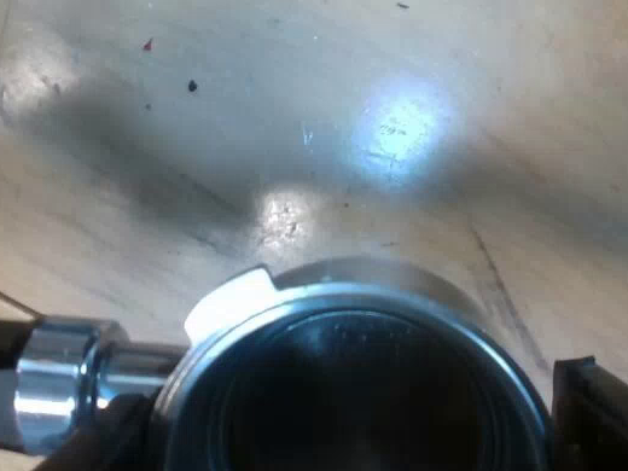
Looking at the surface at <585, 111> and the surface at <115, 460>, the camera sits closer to the surface at <115, 460>.
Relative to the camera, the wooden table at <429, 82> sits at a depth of 27 cm.
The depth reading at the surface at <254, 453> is 13 cm.
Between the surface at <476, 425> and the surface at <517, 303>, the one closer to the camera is the surface at <476, 425>.
